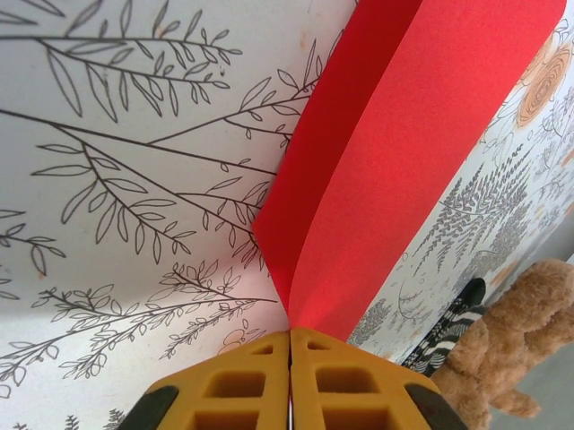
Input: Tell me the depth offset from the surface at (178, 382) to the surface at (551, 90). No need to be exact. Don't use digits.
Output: Twelve centimetres
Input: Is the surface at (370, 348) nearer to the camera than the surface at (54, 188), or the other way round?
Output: The surface at (54, 188)
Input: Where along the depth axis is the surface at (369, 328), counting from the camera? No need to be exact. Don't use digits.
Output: Twenty-two centimetres
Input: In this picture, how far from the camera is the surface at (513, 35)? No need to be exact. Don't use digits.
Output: Twelve centimetres
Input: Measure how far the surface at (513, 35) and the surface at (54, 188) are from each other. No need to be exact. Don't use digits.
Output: Fourteen centimetres
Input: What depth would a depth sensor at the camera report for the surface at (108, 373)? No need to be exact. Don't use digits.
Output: Ten centimetres
